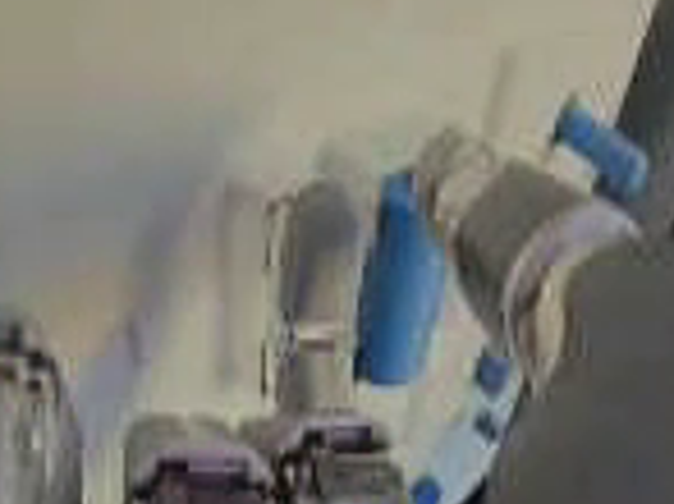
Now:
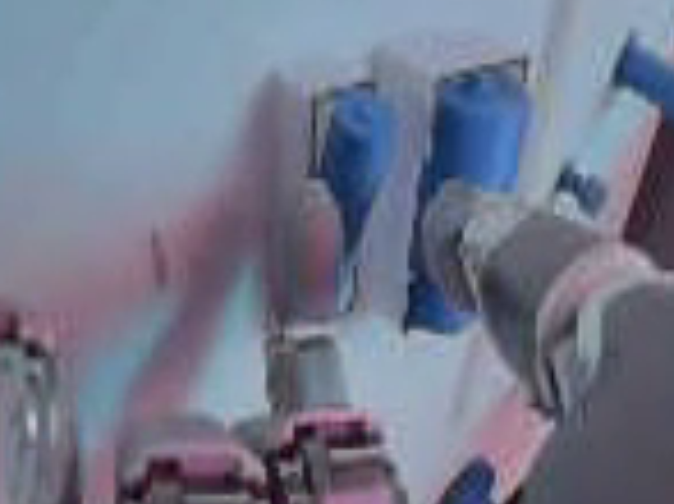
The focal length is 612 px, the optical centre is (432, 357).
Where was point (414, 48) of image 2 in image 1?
[360, 143]
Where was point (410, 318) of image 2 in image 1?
[358, 368]
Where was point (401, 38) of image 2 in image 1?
[348, 133]
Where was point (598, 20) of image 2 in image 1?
[536, 91]
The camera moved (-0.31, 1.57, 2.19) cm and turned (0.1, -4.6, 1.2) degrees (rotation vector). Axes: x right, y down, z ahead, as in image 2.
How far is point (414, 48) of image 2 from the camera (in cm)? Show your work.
In image 1: (360, 143)
Lens distortion: too large to triangulate
Depth ≈ 15.8 cm
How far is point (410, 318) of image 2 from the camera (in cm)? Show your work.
In image 1: (358, 368)
Lens distortion: too large to triangulate
Depth ≈ 18.3 cm
